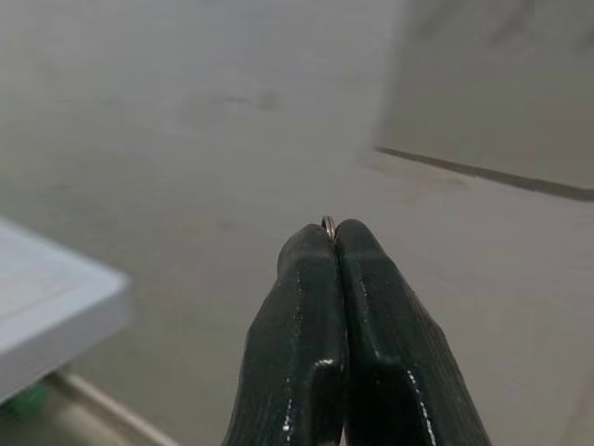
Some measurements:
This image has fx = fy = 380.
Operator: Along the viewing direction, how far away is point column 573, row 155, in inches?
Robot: 12.2 in, roughly.
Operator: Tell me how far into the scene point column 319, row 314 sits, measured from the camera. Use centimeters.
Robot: The depth is 6.1 cm.
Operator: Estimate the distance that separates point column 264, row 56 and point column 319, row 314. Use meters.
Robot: I get 0.429 m.
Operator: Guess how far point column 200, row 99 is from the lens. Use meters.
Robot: The camera is 0.506 m from point column 200, row 99.
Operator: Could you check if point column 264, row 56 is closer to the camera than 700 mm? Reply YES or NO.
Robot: YES
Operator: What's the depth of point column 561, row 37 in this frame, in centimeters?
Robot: 29.0 cm or so.
